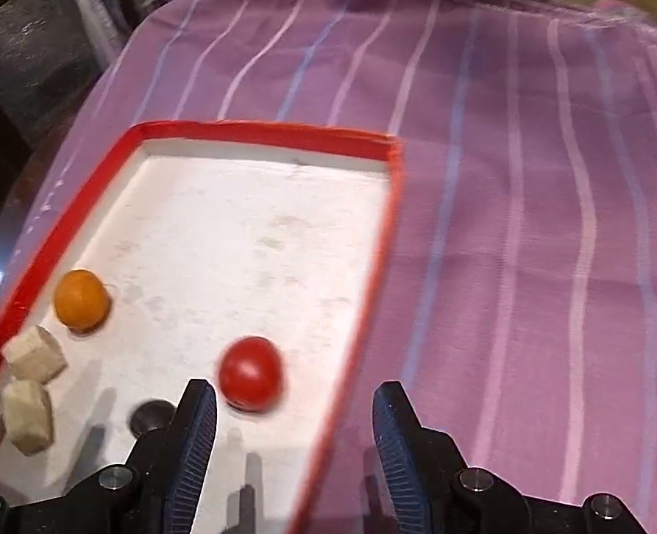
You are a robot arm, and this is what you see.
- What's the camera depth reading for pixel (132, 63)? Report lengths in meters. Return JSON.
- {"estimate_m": 0.346}
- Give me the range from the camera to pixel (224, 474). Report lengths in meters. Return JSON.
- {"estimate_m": 0.184}
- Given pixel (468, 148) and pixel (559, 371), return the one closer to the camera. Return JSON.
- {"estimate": "pixel (559, 371)"}
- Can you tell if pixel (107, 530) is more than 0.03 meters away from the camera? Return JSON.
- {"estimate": true}
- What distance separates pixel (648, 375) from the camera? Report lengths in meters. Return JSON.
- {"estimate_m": 0.184}
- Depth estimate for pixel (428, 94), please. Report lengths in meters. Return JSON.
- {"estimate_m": 0.320}
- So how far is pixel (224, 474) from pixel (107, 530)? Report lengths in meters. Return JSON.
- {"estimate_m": 0.136}
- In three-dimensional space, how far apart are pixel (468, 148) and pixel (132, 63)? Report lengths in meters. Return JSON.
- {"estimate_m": 0.291}
